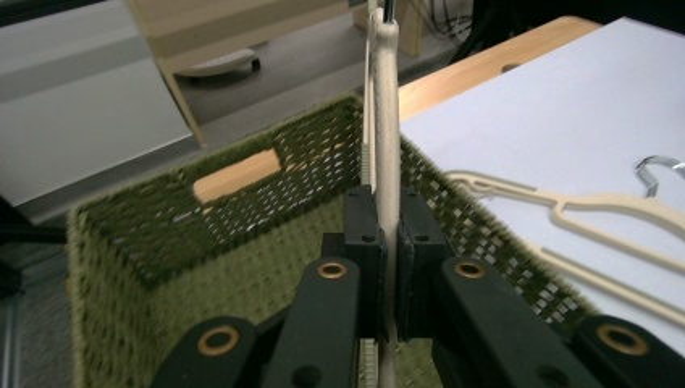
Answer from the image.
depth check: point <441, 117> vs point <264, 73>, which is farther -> Point <264, 73>
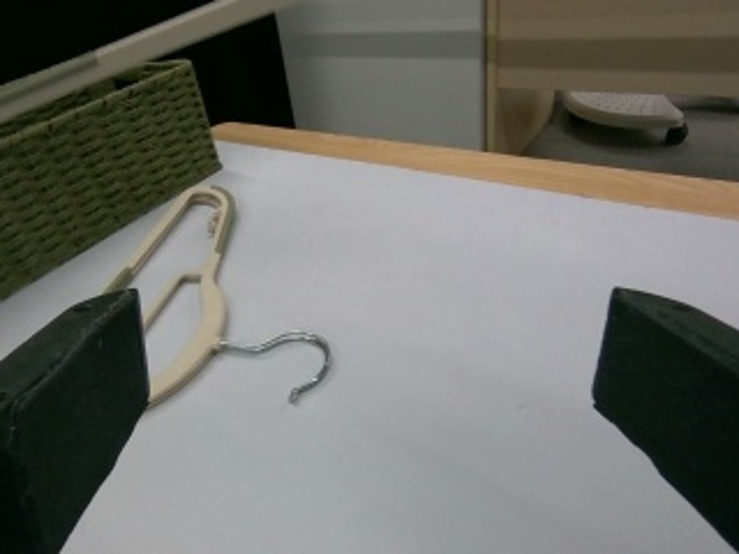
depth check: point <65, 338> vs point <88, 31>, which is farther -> Point <88, 31>
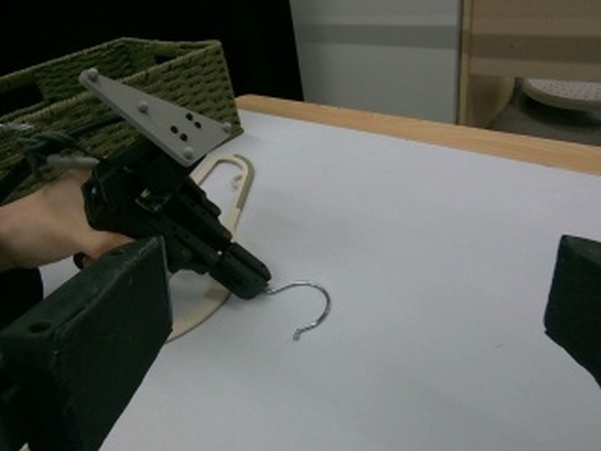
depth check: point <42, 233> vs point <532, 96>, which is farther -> Point <532, 96>
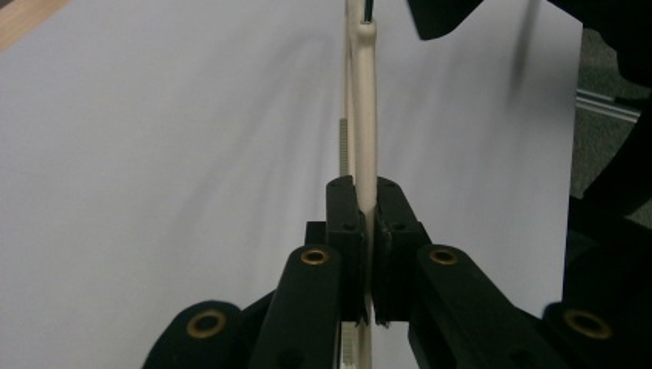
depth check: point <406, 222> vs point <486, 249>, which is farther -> Point <486, 249>
